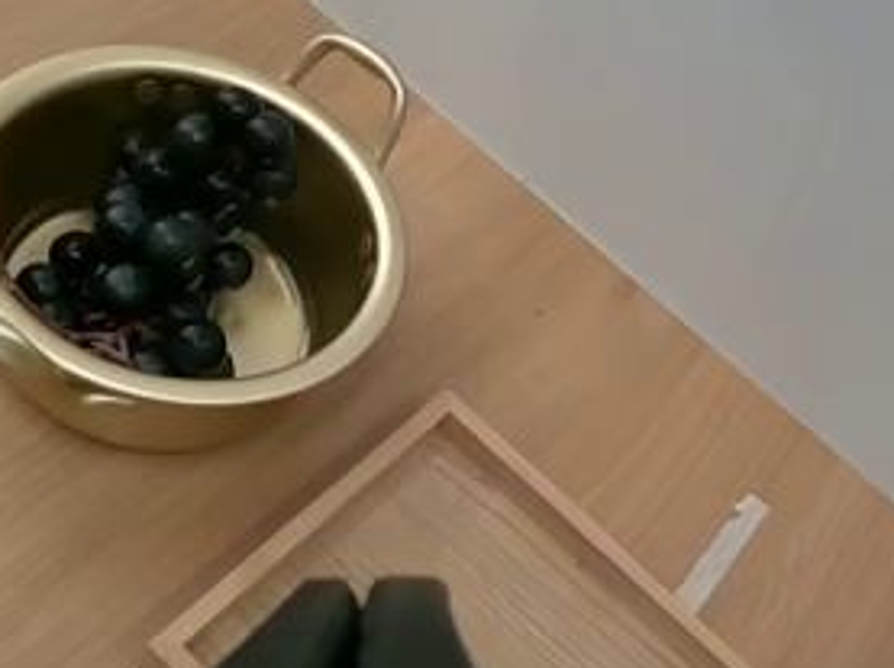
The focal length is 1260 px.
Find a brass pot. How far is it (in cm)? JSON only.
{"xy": [20, 179], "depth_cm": 47.8}
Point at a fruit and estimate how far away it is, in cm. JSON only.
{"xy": [227, 259], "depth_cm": 49.6}
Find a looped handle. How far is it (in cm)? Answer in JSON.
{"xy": [321, 46], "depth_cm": 51.1}
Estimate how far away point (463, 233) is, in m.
0.599
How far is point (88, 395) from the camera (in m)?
0.408
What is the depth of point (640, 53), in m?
0.558
